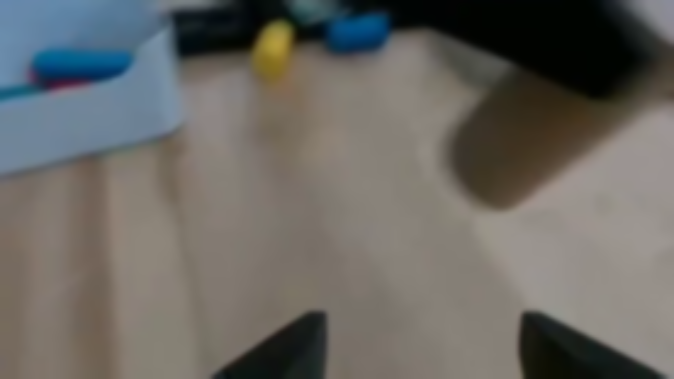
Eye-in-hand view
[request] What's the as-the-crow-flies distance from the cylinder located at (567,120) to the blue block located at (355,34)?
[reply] 44.0 centimeters
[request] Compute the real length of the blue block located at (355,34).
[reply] 7.0 centimeters
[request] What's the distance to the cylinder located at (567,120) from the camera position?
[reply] 10.2 centimeters
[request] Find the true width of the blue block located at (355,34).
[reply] 3.9 centimeters
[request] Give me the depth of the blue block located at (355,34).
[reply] 49.2 centimeters
